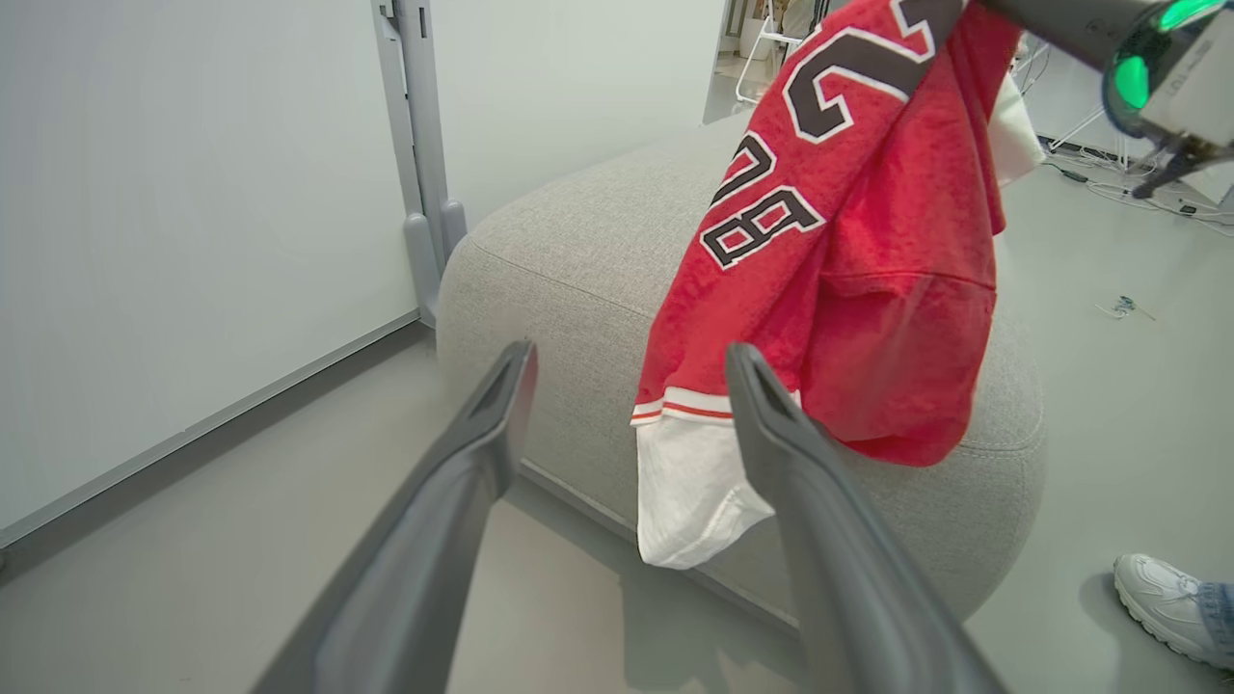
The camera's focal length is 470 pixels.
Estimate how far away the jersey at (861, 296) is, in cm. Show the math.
Physical span ≈ 14.4 cm
Opposite edges: (687, 247), (989, 333)
Span in pixels = sqrt((989 - 687)^2 + (333 - 247)^2) = 314 px
Distance from the camera = focal length * physical span / span in pixels = 470 * 14.4 / 314 = 21.6 cm
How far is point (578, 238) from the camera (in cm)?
43.0
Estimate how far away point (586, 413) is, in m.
0.406
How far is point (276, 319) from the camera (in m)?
0.573
